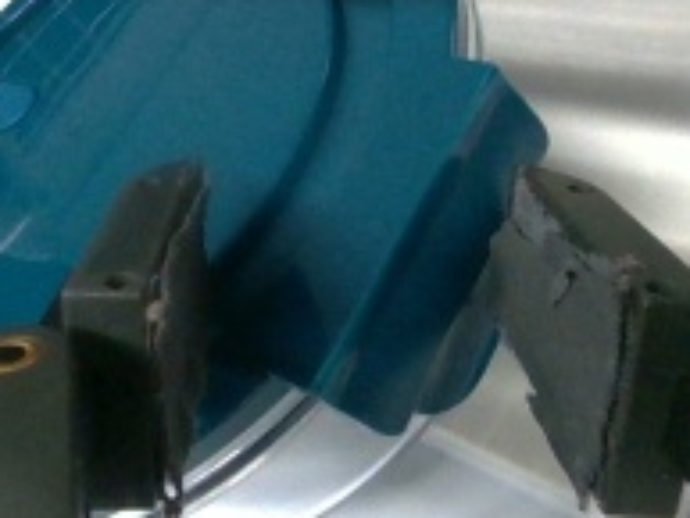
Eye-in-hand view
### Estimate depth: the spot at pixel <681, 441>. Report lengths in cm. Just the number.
7.6

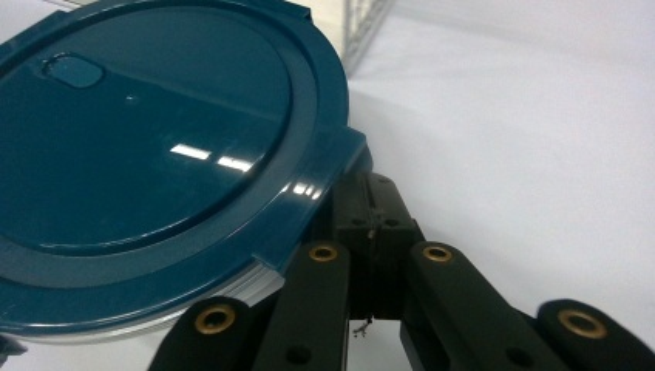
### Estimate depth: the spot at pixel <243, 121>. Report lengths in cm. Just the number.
10.8

